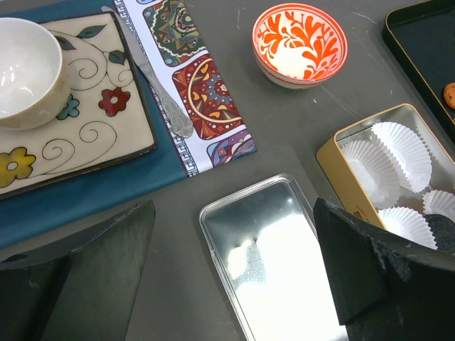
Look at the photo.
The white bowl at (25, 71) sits 317 mm from the gripper's fingertips.
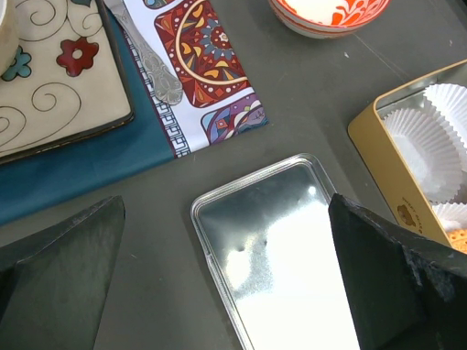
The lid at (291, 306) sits 170 mm from the gripper's fingertips.
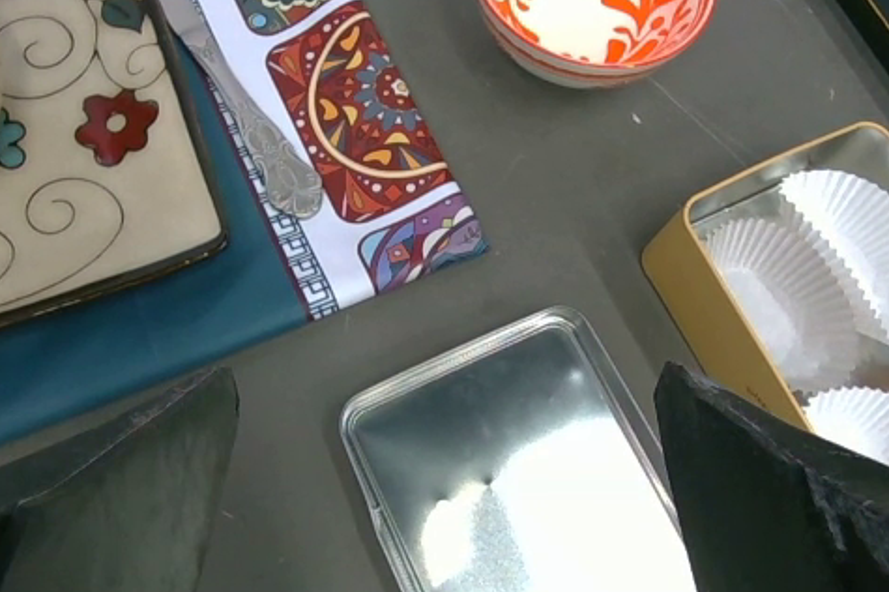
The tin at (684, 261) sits 194 mm from the gripper's fingertips.
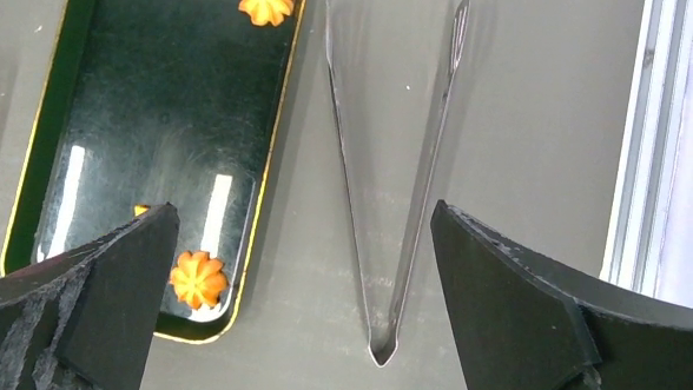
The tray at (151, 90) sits 259 mm from the gripper's fingertips.
